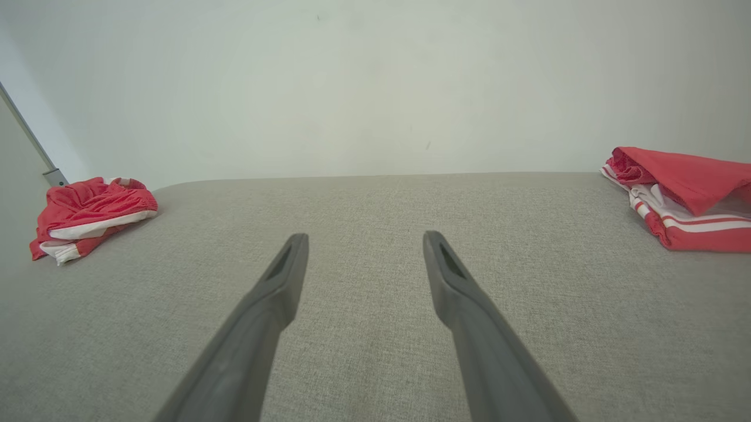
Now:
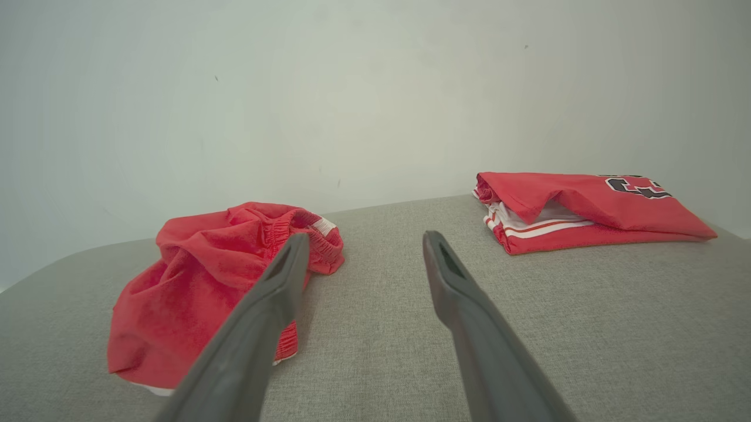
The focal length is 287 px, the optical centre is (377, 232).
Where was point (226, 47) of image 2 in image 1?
out of view
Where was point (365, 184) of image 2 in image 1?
[459, 149]
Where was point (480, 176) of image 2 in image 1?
[620, 150]
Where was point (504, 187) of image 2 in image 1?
[662, 167]
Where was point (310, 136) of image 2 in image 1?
[409, 89]
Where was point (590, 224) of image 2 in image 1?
out of view
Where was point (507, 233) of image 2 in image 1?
[666, 223]
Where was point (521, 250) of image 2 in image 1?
[685, 246]
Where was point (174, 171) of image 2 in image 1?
[266, 116]
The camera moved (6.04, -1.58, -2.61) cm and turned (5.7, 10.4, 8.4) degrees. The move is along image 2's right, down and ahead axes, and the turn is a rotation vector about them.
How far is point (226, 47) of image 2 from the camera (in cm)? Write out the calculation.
Match in image 1: out of view, so can't triangulate
Depth ≈ 52.0 cm
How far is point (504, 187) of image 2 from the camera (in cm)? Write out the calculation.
Match in image 1: (662, 167)
Lens distortion: too large to triangulate
Depth ≈ 35.4 cm
